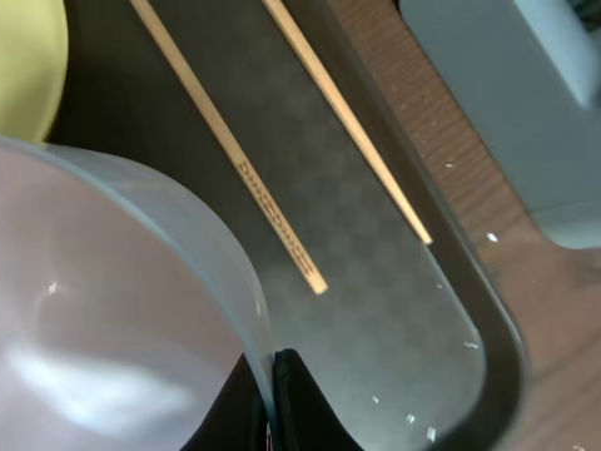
the spot at pixel (372, 128) camera distance ... 21 centimeters
the spot at pixel (48, 103) distance from the spot at pixel (214, 148) ... 8 centimeters
the spot at pixel (48, 103) or the spot at pixel (238, 69) farther away ... The spot at pixel (238, 69)
true distance the spot at pixel (372, 128) to the spot at pixel (534, 281) ... 12 centimeters
the spot at pixel (314, 286) camera distance ... 20 centimeters
